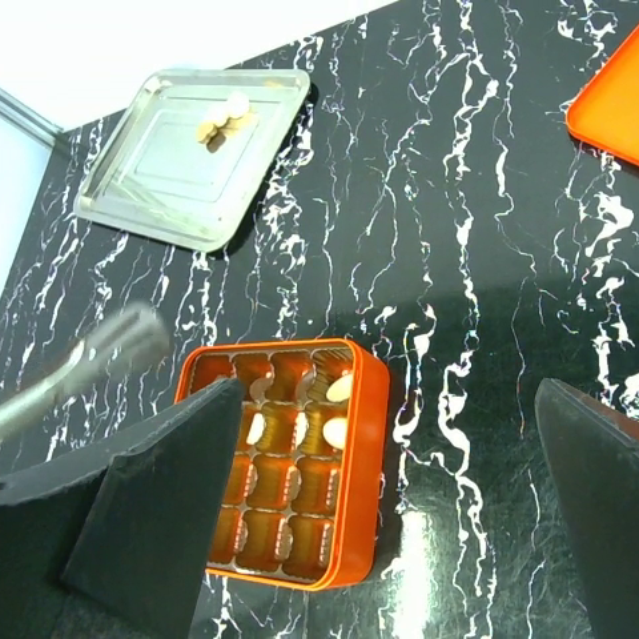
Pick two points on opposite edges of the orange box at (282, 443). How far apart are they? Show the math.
Real size ≈ 18.6 cm
Opposite edges: (282, 342), (282, 585)
Apparent size = 585 - 342 = 243 px
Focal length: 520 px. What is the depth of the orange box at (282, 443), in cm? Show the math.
Distance from the camera = focal length * real size / apparent size = 520 * 18.6 / 243 = 39.8 cm
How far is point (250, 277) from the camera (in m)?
0.564
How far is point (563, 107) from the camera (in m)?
0.475
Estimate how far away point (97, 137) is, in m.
0.817
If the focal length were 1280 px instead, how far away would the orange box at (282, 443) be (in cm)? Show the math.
Distance from the camera = focal length * real size / apparent size = 1280 * 18.6 / 243 = 98.0 cm
